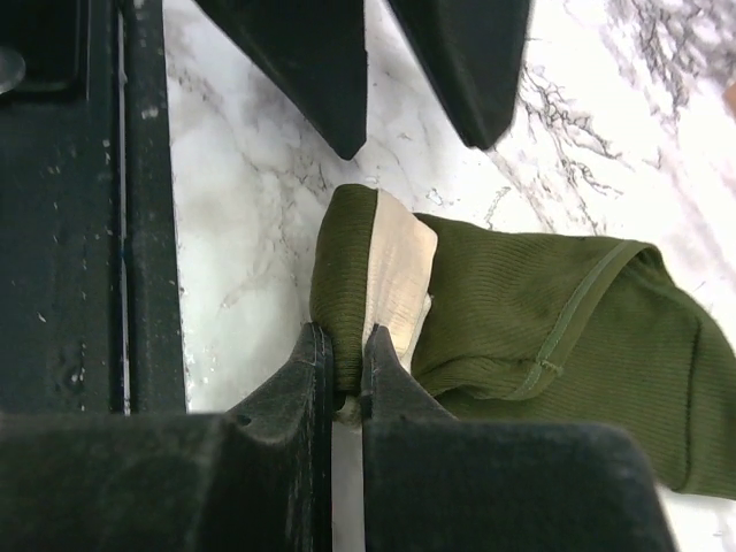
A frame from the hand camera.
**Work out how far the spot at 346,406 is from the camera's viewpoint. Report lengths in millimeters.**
About 124 millimeters.

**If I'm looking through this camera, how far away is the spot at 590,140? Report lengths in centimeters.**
It's roughly 25 centimeters from the lens.

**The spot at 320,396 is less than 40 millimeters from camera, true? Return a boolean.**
False

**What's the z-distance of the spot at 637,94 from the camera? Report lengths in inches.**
Its depth is about 11 inches.

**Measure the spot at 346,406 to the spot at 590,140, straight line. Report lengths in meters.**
Approximately 0.21 meters.

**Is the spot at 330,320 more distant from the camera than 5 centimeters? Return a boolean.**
True

